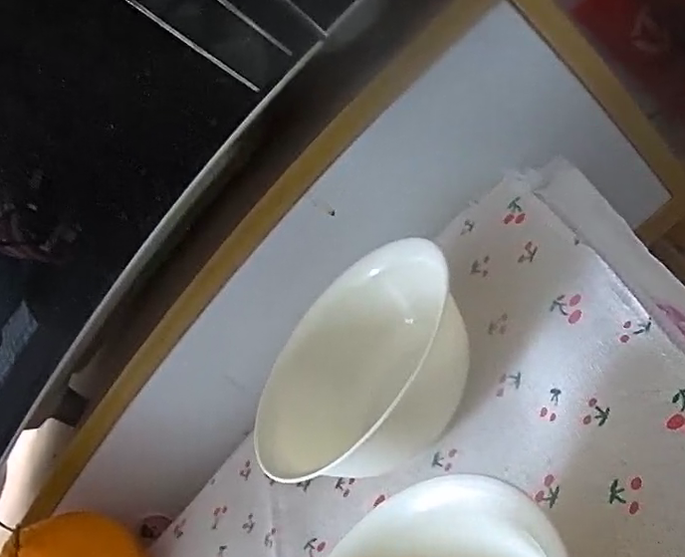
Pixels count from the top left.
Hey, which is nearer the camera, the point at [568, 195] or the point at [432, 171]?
the point at [568, 195]

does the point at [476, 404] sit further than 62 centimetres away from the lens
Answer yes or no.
no

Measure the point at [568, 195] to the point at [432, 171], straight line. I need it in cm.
approx. 9.3 centimetres

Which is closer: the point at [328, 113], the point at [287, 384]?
the point at [287, 384]

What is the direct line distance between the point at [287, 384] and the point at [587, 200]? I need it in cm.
approx. 15.8 centimetres

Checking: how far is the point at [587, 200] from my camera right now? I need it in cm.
approx. 31.7 centimetres

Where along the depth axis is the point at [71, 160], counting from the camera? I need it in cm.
approx. 32.8 centimetres

